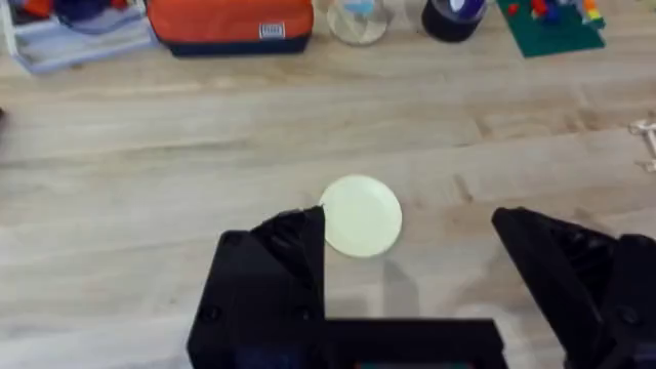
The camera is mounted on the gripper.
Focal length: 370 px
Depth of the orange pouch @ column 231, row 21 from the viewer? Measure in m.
~0.534 m

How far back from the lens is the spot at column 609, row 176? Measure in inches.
~22.4 in

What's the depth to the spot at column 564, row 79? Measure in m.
~0.627 m

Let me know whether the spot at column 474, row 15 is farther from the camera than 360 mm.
yes

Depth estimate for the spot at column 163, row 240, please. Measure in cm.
~47.6 cm

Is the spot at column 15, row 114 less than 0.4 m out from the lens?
no

